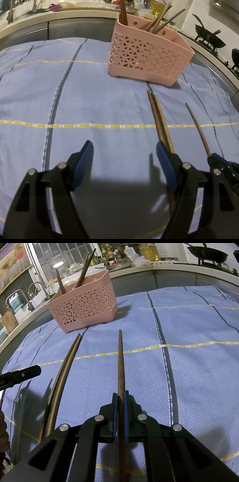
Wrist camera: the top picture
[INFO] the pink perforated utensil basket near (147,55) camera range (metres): 0.17
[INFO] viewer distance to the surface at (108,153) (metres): 0.13
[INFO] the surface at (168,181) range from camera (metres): 0.08
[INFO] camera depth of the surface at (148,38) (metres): 0.14
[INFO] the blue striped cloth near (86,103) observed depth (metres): 0.16
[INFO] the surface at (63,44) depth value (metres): 0.25
